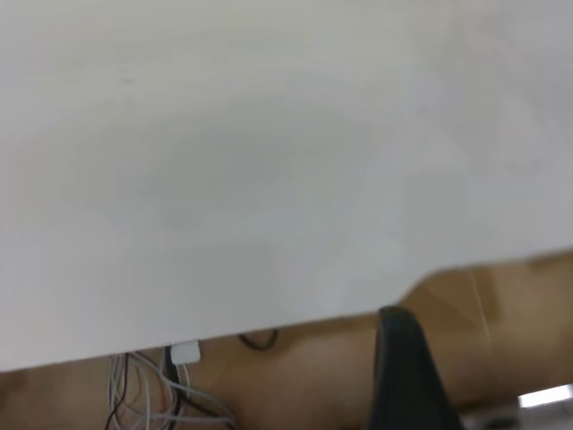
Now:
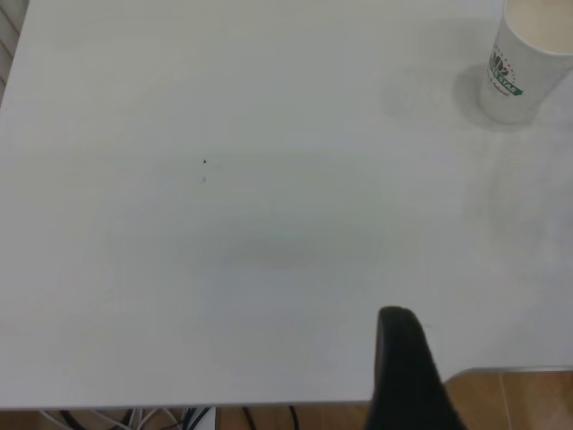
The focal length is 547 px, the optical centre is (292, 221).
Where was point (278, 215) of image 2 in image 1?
[219, 136]
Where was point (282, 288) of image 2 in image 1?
[235, 215]
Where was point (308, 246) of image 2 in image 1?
[256, 166]
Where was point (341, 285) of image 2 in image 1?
[296, 203]
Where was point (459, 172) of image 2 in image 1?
[408, 61]
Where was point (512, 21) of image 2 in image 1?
out of view
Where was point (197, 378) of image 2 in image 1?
[161, 320]
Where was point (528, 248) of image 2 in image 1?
[484, 137]
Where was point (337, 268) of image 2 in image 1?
[289, 186]
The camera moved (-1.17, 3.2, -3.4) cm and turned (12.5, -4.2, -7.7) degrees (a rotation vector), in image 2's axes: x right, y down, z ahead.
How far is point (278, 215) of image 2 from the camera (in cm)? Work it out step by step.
In image 1: (219, 136)
Lens distortion: small
Corrected for the turn = (219, 136) rotated by (-12.5, 4.2, 7.7) degrees = (264, 250)
Parallax in y = 250 - 215 = 35 px
Pixels from centre = 250 - 221 = 29 px
Depth = (focal length × move down - pixels from centre × move ahead) / parallax = (547 × 3.2 - 29 × (-3.4)) / 35 = (1750.4 - (-98.6)) / 35 = 1849 / 35 = 52.8 cm
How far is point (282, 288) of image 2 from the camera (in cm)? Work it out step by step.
In image 1: (235, 215)
Lens distortion: small
Corrected for the turn = (235, 215) rotated by (-12.5, 4.2, 7.7) degrees = (268, 330)
Parallax in y = 330 - 288 = 42 px
Pixels from centre = 330 - 221 = 109 px
Depth = (focal length × move down - pixels from centre × move ahead) / parallax = (547 × 3.2 - 109 × (-3.4)) / 42 = (1750.4 - (-370.6)) / 42 = 2121 / 42 = 50.5 cm
